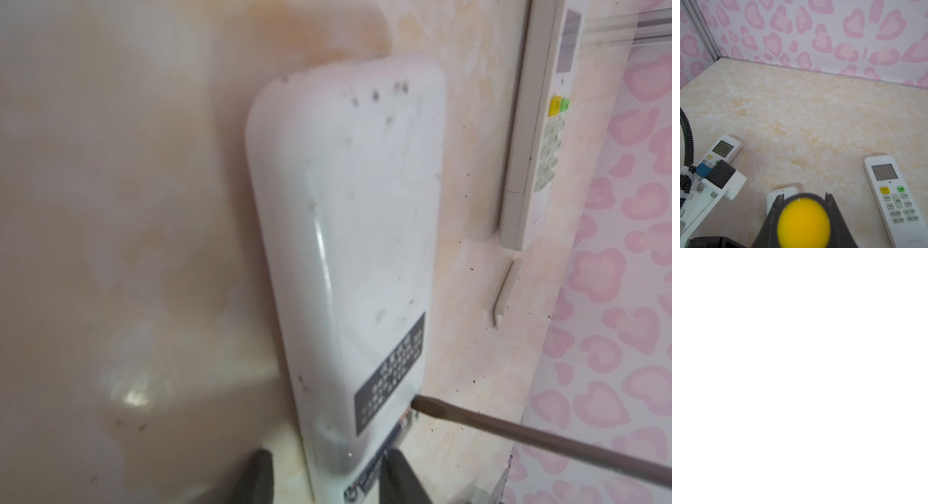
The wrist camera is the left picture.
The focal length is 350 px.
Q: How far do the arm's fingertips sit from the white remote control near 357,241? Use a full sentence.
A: Distance from the claw tips to the white remote control near 357,241 is estimated at 6.2 centimetres.
